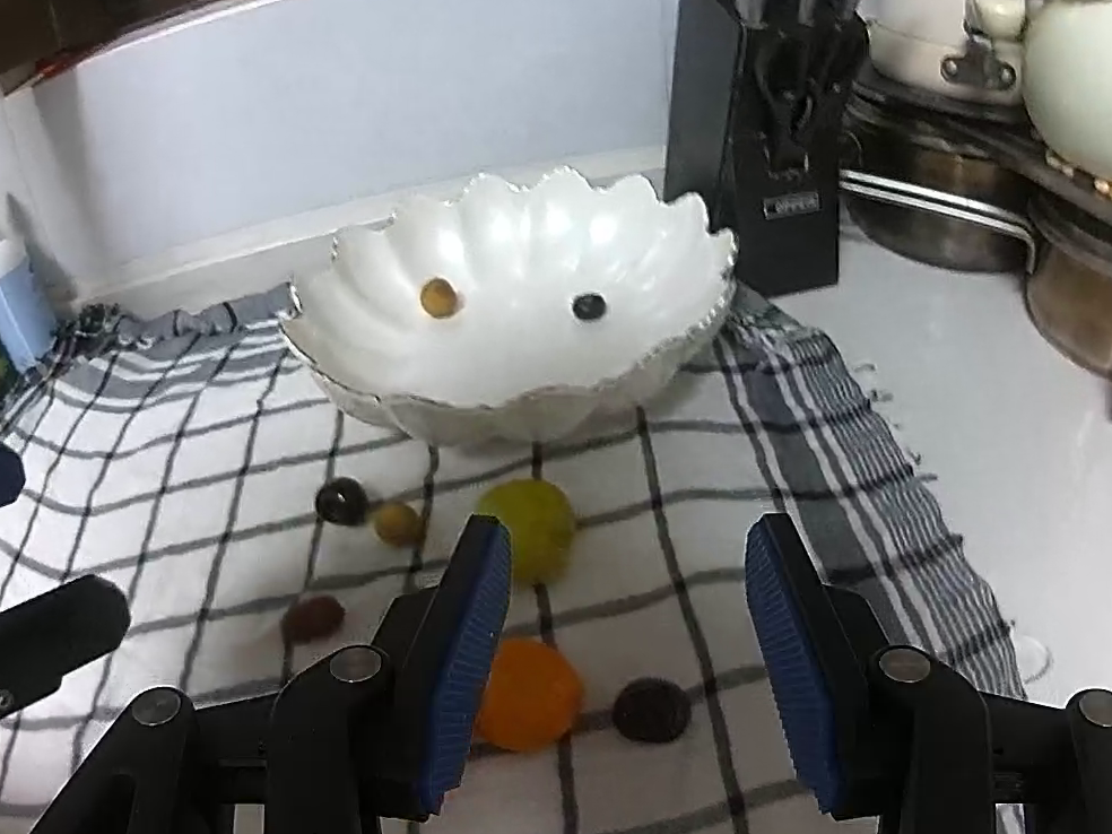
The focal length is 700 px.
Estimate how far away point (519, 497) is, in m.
0.293
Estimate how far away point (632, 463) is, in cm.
36.6
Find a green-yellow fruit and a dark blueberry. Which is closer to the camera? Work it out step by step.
Green-yellow fruit: pixel (533, 513), depth ≈ 28.9 cm
Dark blueberry: pixel (652, 712), depth ≈ 23.0 cm
Depths: 23.0 < 28.9
Answer: dark blueberry
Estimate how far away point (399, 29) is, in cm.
48.9
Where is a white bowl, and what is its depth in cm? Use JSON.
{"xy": [514, 365], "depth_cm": 43.7}
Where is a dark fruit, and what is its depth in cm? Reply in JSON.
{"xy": [313, 620], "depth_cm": 27.6}
